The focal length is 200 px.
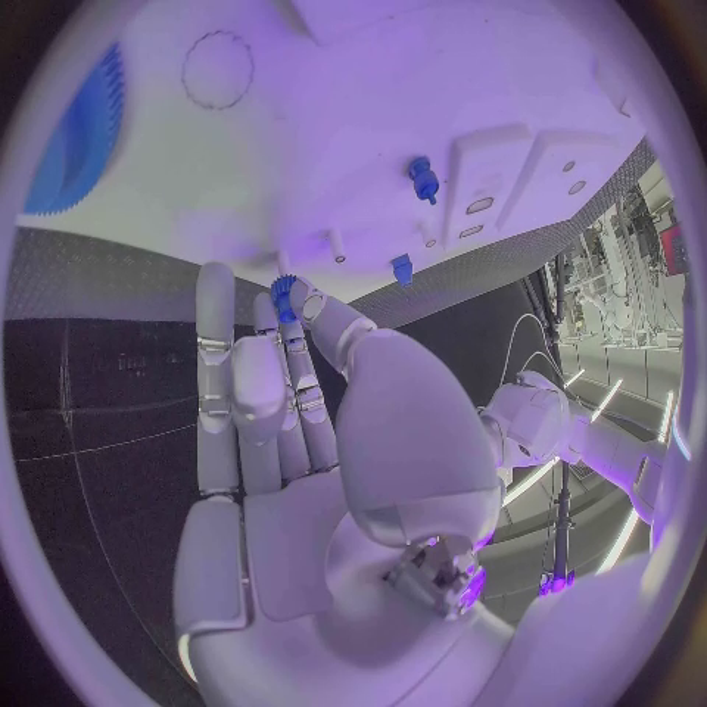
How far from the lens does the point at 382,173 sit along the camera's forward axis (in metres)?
0.092

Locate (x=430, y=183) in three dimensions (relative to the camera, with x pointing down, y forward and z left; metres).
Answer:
(-0.073, 0.086, -0.045)

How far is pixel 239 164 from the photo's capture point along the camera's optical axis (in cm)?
6.2

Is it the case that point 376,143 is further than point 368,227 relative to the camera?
No

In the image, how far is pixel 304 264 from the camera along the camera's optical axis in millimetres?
158

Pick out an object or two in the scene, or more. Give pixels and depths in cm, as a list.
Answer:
- blue peg (424, 178): 8.6 cm

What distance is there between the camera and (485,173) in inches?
3.44

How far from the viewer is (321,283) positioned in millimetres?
206

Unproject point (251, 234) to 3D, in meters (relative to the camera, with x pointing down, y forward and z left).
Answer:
(-0.058, 0.105, 0.058)

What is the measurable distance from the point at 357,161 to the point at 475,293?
0.551 metres

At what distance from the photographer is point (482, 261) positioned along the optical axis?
263 millimetres

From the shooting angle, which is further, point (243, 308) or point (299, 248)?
point (243, 308)

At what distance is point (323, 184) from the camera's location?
9.0cm

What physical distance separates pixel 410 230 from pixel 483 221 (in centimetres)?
7.3

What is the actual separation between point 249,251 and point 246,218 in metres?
0.028

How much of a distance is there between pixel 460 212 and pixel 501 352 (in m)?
0.670

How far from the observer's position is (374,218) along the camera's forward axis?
0.420 ft

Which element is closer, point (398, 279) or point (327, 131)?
point (327, 131)
